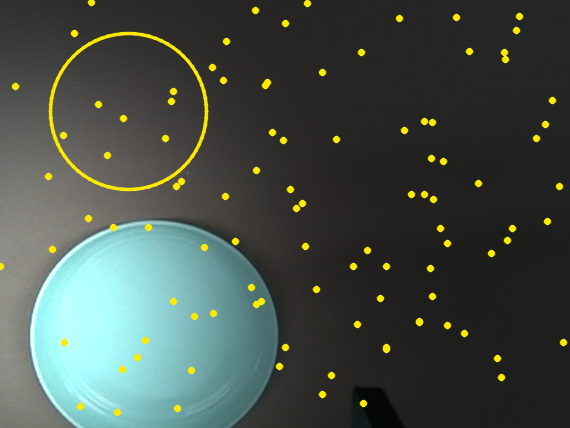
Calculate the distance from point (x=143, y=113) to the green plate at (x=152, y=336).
0.186 m.
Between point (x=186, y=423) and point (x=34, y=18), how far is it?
0.353 m.
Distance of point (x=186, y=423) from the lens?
0.523 m.
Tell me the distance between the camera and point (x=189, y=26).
0.461 m.
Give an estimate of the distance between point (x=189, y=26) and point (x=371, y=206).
0.206 m.
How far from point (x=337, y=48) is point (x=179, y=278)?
0.224 m.
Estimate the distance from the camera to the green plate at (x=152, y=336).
0.510 m.
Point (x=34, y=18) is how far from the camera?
0.443 m.
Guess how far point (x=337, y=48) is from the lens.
0.481 m.
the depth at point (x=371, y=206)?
0.514 m.
